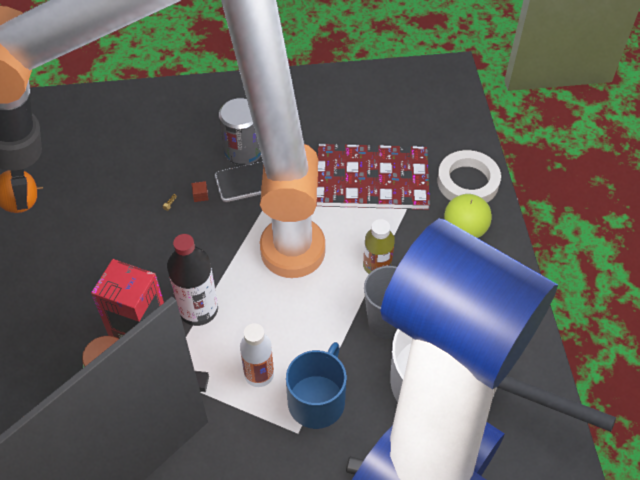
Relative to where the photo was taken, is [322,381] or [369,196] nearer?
[322,381]

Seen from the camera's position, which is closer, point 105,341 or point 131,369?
point 131,369

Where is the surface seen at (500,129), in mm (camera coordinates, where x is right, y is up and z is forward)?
(585, 358, 2821)

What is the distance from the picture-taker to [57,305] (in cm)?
146.3

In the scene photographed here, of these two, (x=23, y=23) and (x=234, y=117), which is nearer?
(x=23, y=23)

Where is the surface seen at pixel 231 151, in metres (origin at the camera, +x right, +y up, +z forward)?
(-0.164, 0.164, 1.609)

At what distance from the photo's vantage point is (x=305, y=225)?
55.97 inches

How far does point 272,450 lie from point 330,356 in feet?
0.549

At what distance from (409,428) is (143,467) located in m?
0.526

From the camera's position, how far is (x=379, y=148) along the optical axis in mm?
1646

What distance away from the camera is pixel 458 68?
1789mm

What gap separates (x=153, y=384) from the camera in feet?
3.422

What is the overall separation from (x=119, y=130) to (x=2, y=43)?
0.588 meters

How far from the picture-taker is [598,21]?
8.881ft

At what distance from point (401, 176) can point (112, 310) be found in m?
0.605

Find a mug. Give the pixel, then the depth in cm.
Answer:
(316, 386), 137.2 cm

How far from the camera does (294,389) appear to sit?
136.9 centimetres

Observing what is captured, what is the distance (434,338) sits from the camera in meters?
0.727
